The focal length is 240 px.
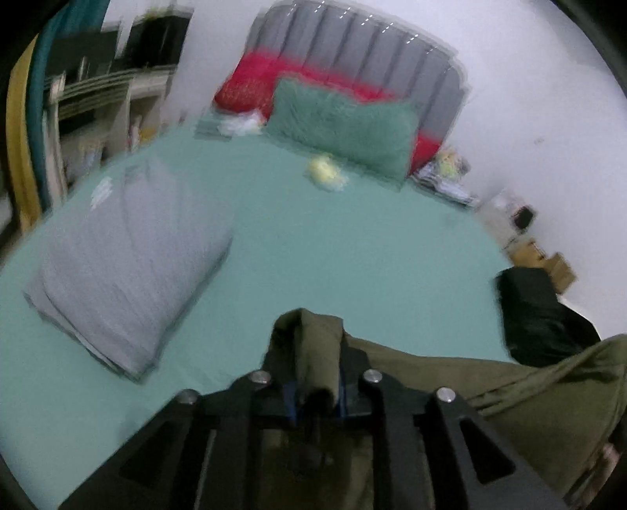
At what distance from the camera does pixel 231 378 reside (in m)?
0.25

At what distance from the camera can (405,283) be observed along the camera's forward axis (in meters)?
0.47

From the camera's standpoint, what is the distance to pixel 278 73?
3.021ft

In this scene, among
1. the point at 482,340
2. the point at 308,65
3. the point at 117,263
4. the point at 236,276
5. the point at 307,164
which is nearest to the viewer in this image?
the point at 117,263

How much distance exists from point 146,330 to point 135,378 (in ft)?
0.28

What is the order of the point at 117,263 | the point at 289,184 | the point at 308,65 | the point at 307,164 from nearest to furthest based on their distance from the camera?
1. the point at 117,263
2. the point at 289,184
3. the point at 307,164
4. the point at 308,65

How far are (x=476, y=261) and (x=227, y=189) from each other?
0.80m

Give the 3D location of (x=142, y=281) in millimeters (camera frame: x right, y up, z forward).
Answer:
(-176, -15, 205)

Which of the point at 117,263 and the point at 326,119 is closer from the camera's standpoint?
the point at 117,263

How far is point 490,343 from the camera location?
1.384 ft

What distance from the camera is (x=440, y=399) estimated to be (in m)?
0.06

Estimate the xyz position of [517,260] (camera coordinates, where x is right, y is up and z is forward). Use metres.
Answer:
(1.933, 0.064, 1.640)

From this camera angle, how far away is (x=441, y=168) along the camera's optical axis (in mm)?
1081

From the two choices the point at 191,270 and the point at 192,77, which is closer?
the point at 191,270

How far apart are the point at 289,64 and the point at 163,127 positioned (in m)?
1.13

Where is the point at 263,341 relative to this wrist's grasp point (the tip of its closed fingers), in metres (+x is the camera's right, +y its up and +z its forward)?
(-0.063, -0.063, 0.172)

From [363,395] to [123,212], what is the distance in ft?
1.11

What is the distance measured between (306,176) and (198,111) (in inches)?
53.60

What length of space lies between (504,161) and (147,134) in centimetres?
298.4

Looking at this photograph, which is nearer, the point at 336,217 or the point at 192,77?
the point at 336,217

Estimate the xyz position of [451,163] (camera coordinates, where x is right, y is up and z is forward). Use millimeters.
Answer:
(769, 574, 1073)

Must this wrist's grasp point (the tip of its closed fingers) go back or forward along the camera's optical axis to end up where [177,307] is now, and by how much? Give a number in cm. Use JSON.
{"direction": "forward", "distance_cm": 10.0}

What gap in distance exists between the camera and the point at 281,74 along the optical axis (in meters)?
0.92

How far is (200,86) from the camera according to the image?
122.4cm

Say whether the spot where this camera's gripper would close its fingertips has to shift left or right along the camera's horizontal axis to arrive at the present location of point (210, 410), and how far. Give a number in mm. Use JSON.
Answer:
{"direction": "left", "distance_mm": 33}

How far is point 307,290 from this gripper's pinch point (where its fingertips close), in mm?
257

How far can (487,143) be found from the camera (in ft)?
4.80
